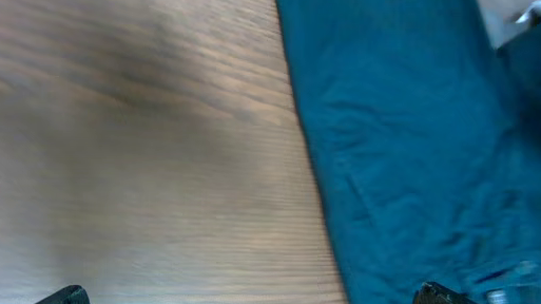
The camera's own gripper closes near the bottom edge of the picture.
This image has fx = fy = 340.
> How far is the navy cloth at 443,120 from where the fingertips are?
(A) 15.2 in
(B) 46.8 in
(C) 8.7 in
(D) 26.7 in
A
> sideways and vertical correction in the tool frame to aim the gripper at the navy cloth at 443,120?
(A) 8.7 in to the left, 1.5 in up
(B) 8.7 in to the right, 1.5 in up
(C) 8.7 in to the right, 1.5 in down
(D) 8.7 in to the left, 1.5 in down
C
